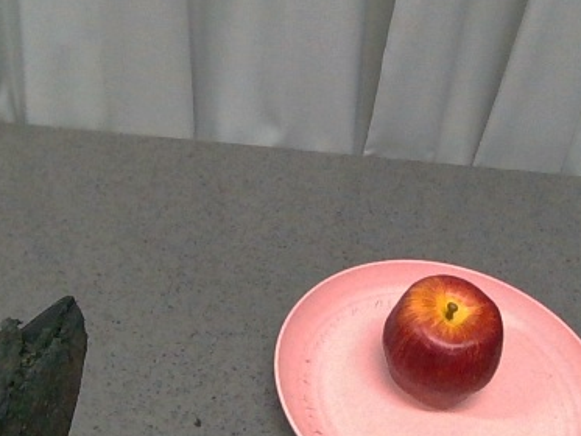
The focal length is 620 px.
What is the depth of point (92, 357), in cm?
45.7
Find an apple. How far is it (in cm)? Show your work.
Pixel: (441, 335)
Endpoints: (406, 392), (480, 290)
Size in pixels = sqrt((480 - 406)**2 + (392 - 290)**2) = 126 px
Actual size ~ 8.4 cm
Depth = focal length * actual size / size in pixels = 620 * 8.4 / 126 = 41.3 cm
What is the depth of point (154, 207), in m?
0.624
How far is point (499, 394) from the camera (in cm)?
43.4
